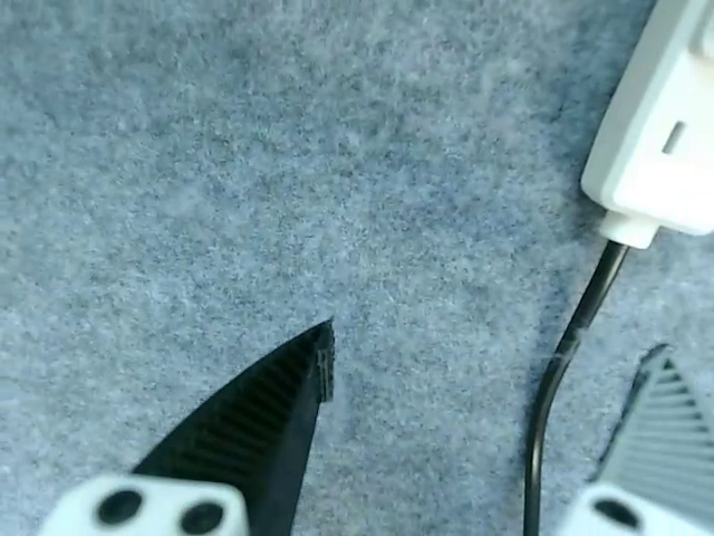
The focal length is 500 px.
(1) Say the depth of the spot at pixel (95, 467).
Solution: 180 millimetres.
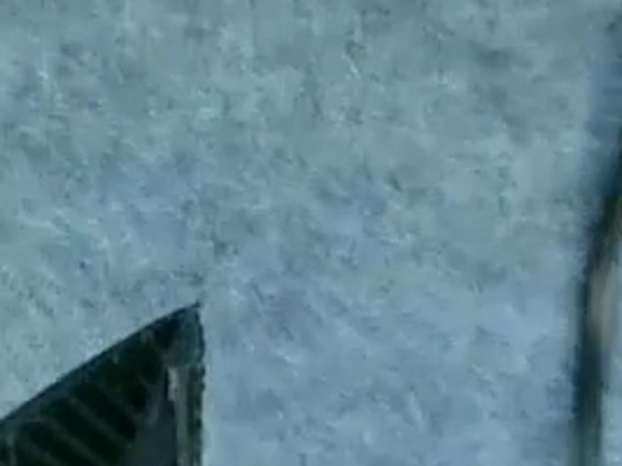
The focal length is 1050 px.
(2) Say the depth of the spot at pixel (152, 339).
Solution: 126 millimetres.
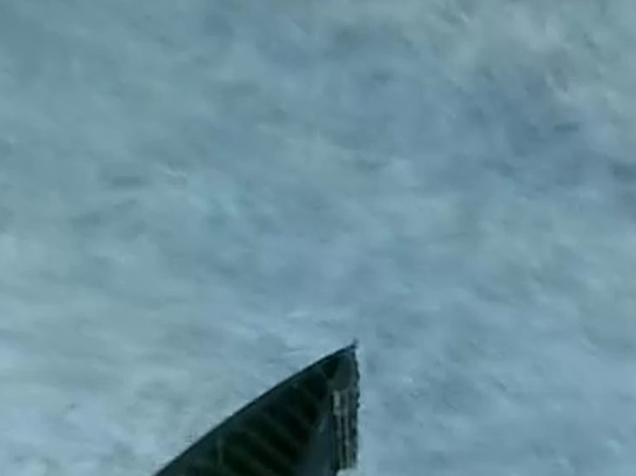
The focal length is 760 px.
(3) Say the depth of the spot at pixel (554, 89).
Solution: 153 millimetres.
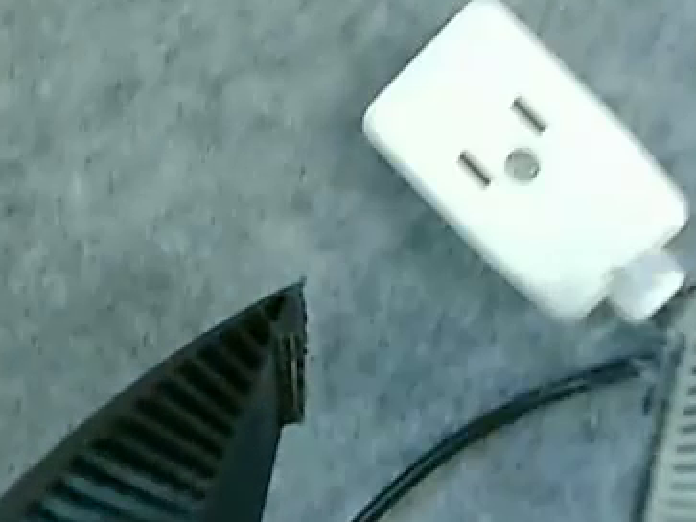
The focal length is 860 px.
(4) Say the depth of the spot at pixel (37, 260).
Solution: 185 millimetres.
